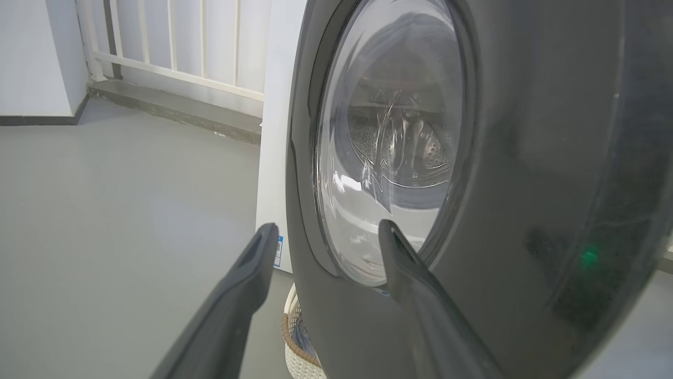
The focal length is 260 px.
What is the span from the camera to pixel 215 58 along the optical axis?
50.40 inches

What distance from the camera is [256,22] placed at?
1.17 metres

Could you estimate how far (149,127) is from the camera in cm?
124.1

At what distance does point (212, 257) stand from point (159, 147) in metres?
0.70

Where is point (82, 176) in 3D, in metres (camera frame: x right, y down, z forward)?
(-0.814, -0.032, 0.814)

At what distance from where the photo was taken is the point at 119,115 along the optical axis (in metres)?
1.29

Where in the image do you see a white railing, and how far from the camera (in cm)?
(173, 48), 128.9 cm

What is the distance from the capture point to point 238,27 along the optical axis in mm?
1194

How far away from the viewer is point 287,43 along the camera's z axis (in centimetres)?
41.5

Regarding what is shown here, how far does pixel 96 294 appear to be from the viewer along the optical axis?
50.5cm

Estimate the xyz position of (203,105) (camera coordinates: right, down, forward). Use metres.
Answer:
(-0.742, -0.458, 1.465)

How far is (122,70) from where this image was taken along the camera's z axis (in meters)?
1.44

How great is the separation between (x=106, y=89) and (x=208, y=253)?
132.2cm

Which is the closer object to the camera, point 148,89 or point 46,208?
point 46,208

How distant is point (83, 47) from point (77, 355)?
157.1 centimetres

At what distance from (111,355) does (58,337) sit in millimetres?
104

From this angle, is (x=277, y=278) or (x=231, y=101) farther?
(x=231, y=101)

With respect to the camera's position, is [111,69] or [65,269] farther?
[111,69]
